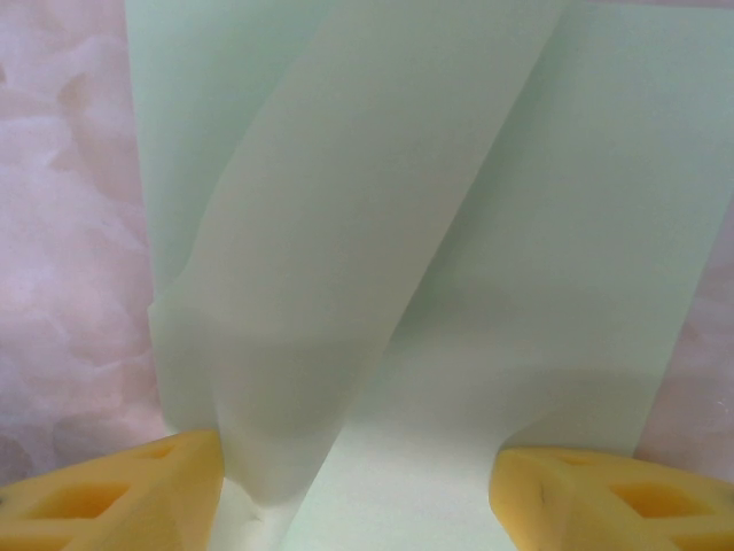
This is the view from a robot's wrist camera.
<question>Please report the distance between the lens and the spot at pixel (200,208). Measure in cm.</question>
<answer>7.3 cm, roughly.</answer>
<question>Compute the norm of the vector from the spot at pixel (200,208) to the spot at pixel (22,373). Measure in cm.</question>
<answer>~6.4 cm</answer>
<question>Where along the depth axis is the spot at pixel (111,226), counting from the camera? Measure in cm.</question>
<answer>Roughly 8.0 cm from the viewpoint.</answer>
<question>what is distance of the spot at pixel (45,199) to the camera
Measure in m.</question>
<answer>About 0.081 m from the camera.</answer>
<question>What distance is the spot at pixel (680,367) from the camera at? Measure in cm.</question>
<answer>It's 6.6 cm away.</answer>
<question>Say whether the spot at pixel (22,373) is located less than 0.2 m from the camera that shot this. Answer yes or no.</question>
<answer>yes</answer>
